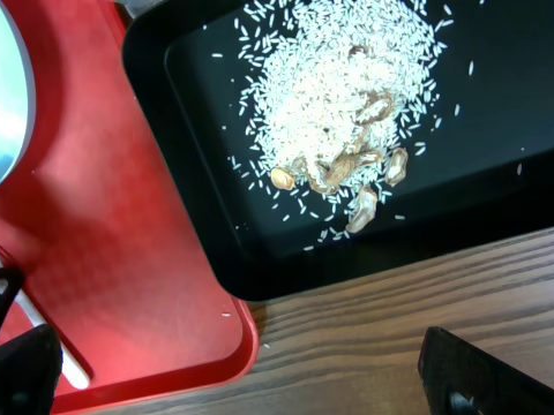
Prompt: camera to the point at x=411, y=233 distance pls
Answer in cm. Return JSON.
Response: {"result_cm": 25.4}

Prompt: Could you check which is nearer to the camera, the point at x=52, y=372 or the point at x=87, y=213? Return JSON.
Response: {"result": "point at x=52, y=372"}

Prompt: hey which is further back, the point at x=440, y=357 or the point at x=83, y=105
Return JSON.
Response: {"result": "point at x=83, y=105"}

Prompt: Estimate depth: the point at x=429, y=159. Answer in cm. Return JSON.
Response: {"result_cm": 24.4}

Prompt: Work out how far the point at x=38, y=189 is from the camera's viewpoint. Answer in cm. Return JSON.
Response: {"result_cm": 28.0}

